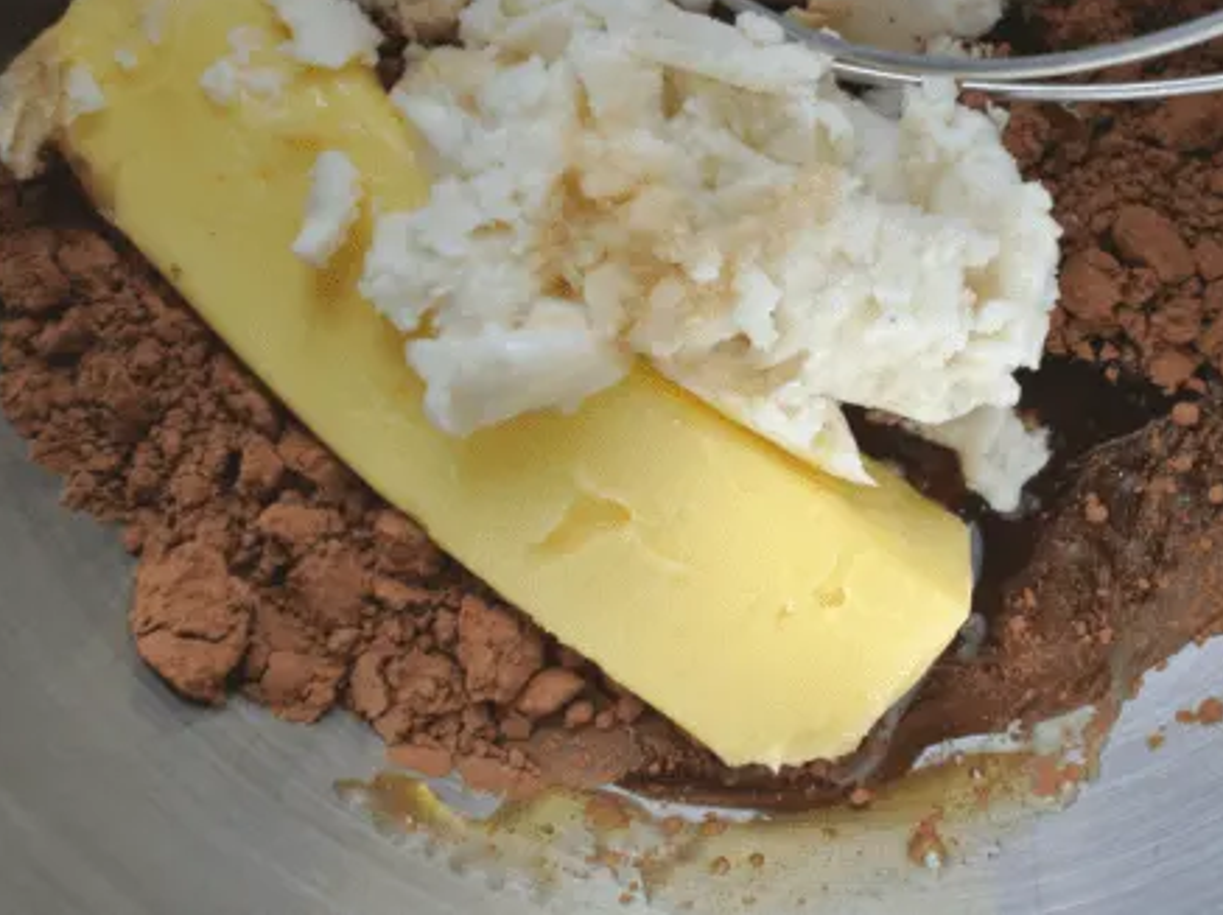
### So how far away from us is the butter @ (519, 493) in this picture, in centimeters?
approximately 20 centimeters

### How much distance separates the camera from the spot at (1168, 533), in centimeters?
approximately 22 centimeters

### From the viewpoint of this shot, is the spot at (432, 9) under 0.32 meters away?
yep

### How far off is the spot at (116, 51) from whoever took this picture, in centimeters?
approximately 21 centimeters

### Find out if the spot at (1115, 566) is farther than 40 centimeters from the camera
nope

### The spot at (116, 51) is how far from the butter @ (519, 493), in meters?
approximately 0.06 meters

